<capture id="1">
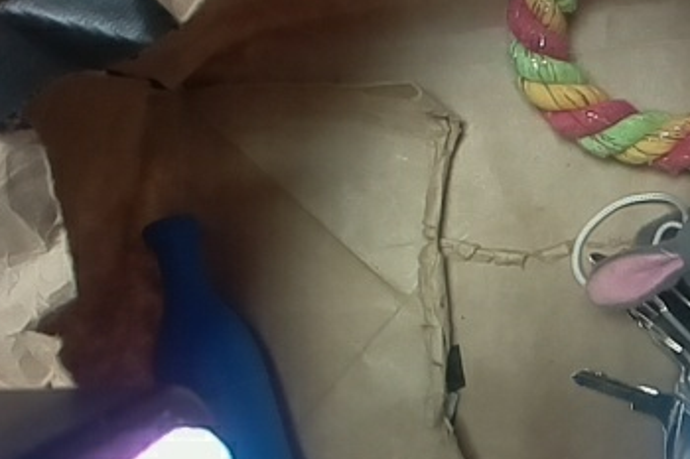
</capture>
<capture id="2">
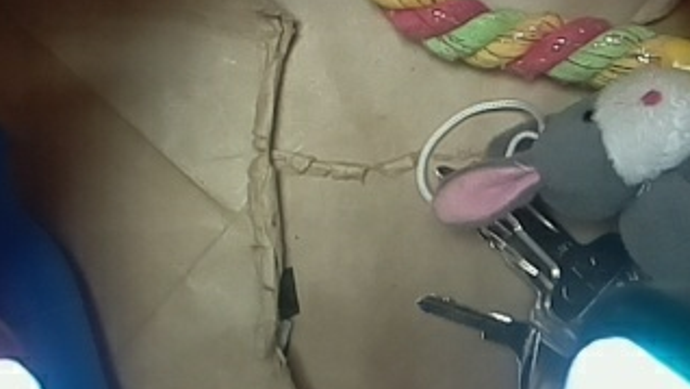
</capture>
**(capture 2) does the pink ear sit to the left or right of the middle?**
Right.

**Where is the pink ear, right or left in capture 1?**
Right.

